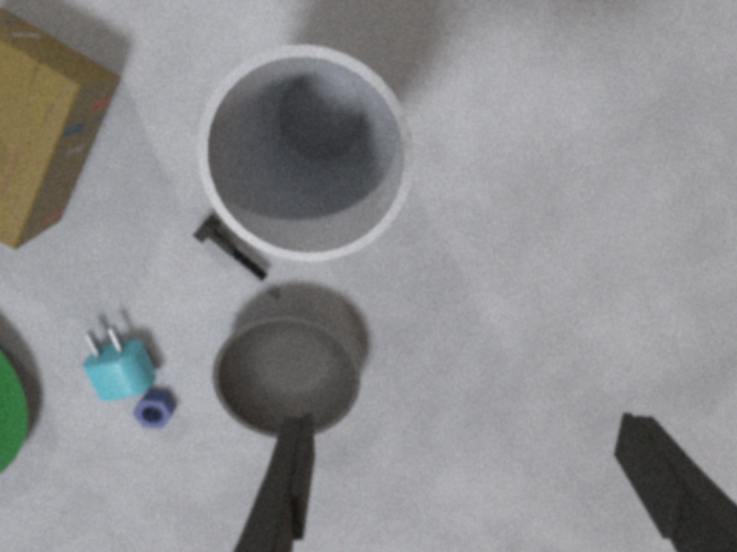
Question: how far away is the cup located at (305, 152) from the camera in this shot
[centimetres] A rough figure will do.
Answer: about 26 centimeters

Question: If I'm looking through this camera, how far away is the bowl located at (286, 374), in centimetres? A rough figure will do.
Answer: about 31 centimeters

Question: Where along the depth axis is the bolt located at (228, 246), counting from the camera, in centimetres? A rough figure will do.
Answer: about 27 centimeters

